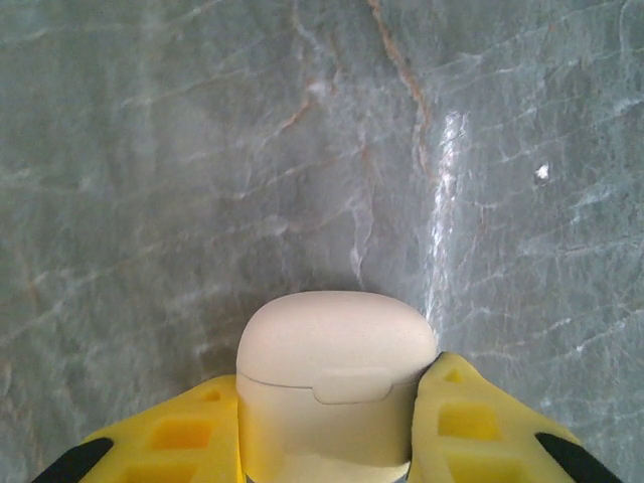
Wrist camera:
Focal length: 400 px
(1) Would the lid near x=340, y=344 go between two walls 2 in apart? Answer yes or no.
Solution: Yes.
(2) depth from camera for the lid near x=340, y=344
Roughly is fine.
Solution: 8 cm.
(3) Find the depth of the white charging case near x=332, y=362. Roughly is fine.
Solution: 8 cm.
